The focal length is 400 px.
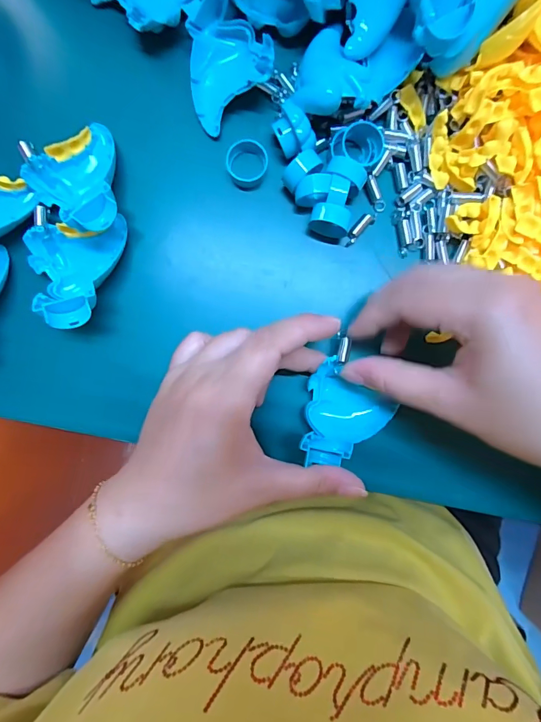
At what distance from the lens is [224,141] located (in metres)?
0.26

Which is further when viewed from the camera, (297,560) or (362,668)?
(297,560)

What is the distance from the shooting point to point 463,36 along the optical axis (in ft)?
0.67

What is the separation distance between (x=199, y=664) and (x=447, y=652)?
4.87 inches

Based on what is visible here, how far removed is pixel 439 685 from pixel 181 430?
0.559ft

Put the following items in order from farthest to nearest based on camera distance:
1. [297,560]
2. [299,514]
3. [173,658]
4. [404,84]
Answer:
[299,514]
[297,560]
[404,84]
[173,658]

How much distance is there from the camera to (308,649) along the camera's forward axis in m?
0.21

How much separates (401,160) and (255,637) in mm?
286

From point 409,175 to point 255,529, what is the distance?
10.39 inches

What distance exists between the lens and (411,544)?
0.30 m

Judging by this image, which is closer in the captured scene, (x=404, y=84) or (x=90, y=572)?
(x=90, y=572)

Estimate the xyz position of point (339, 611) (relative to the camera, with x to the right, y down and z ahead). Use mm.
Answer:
(39, 141, 227)

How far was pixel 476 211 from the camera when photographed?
0.795 ft

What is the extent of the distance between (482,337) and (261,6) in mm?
240

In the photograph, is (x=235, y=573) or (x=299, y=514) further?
(x=299, y=514)

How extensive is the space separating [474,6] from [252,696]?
347 mm

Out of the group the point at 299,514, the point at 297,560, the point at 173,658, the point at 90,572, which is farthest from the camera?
the point at 299,514

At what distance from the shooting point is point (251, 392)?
7.97 inches

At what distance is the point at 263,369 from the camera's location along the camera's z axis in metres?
0.20

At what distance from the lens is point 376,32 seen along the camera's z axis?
0.23 metres

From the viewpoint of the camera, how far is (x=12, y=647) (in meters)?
0.24

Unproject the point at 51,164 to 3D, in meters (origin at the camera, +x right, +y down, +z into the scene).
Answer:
(-0.133, -0.119, 0.244)

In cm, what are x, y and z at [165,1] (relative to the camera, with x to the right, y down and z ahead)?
(-6.3, -21.8, 24.4)
